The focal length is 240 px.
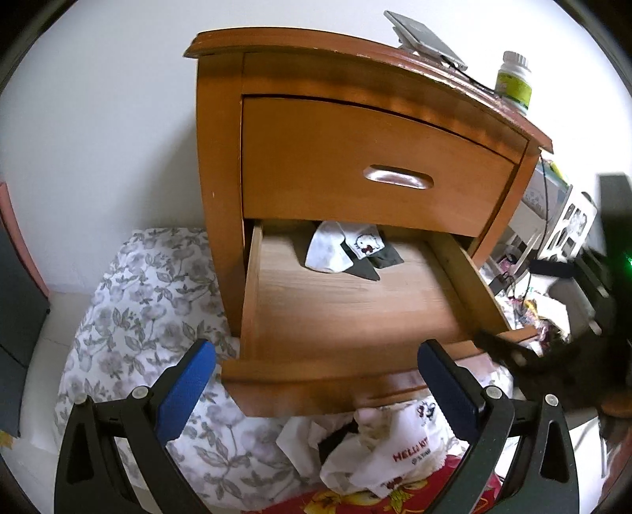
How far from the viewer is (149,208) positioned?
2.072 ft

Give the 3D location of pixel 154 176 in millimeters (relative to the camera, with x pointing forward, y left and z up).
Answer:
(566, 477, 281)

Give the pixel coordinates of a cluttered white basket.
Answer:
[561, 229]

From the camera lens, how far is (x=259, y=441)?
1.070 ft

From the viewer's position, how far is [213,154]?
0.714 ft

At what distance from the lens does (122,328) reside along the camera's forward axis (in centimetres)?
41.4

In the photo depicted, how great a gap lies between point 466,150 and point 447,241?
8.49 inches

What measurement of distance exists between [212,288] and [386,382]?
0.465m

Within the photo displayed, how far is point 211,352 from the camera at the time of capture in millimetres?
104

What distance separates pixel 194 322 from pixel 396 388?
425 mm

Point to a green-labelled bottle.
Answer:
[514,81]

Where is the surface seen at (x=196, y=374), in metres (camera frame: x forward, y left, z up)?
(0.087, 0.050, -0.043)

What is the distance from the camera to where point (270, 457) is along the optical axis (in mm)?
309

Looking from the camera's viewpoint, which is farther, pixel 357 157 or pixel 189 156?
pixel 189 156

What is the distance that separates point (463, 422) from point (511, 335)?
235 mm

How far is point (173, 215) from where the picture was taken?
0.668m

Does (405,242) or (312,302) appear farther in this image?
(405,242)

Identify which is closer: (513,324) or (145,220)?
(513,324)

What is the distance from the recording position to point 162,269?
0.552 meters

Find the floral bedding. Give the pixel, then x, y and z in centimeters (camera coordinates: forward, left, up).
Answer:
[130, 316], at (44.0, 43.1, -10.6)
